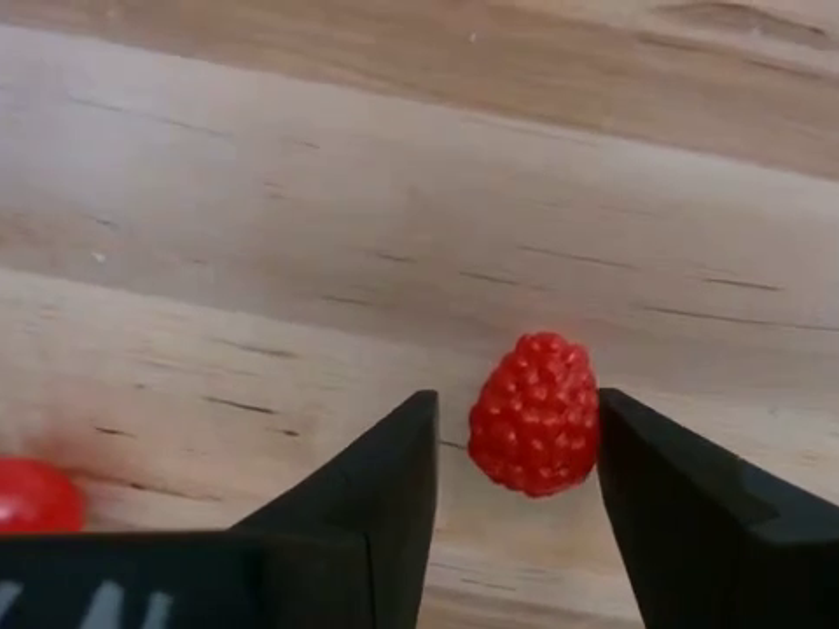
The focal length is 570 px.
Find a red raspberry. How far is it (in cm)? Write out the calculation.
Location: (535, 411)
Edge pixels: (533, 334), (533, 497)
Span in pixels = 497 − 334 = 163 px
Real span ≈ 2.8 cm
Depth = focal length × real span / span in pixels = 570 × 2.8 / 163 = 9.8 cm
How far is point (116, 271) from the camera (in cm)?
10.9
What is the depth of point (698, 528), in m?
0.067
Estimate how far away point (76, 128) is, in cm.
10.1
